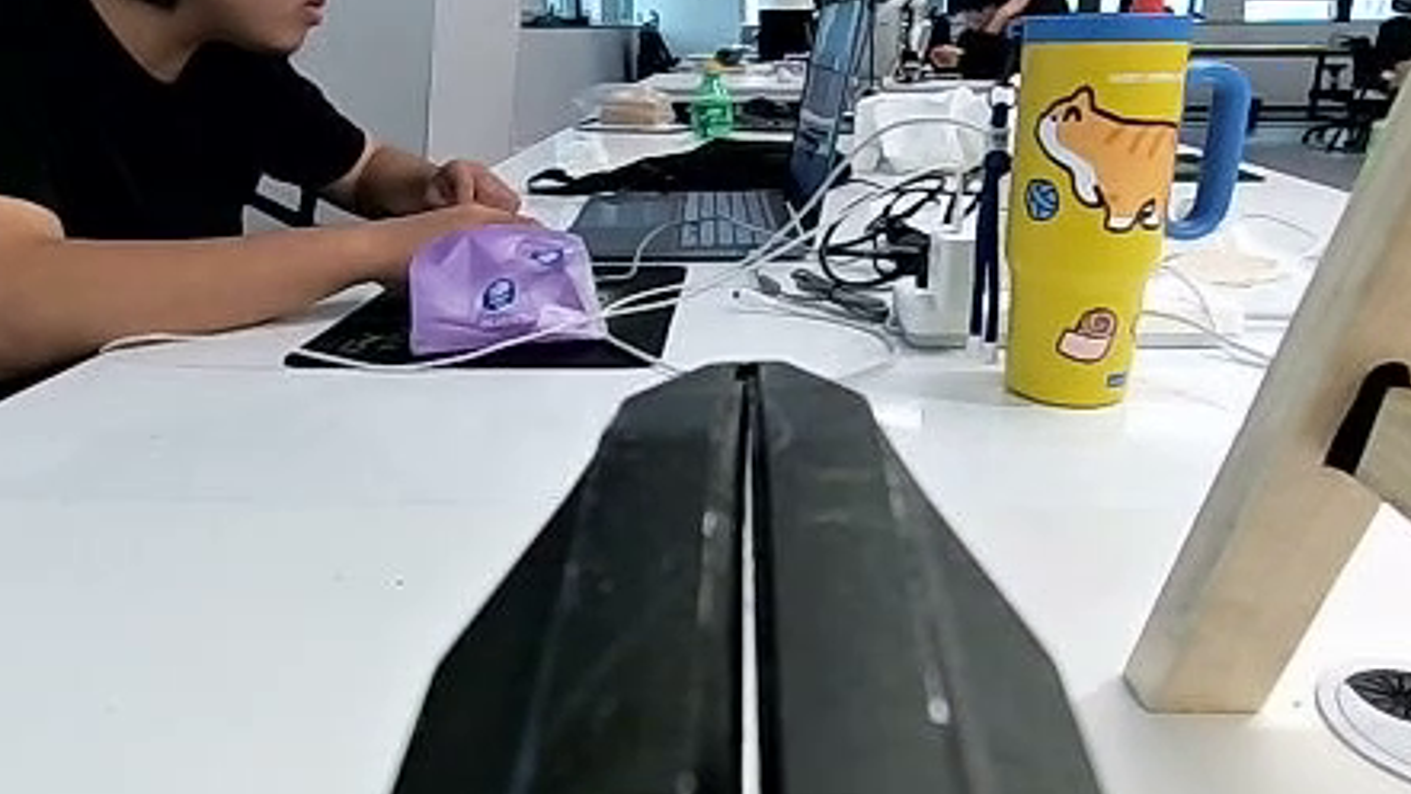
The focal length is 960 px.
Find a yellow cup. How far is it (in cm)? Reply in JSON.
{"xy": [1105, 209], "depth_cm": 50.4}
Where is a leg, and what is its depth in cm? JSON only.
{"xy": [1371, 356], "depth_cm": 22.2}
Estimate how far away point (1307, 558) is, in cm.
26.1
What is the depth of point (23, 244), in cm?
63.5
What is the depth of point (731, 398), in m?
0.087
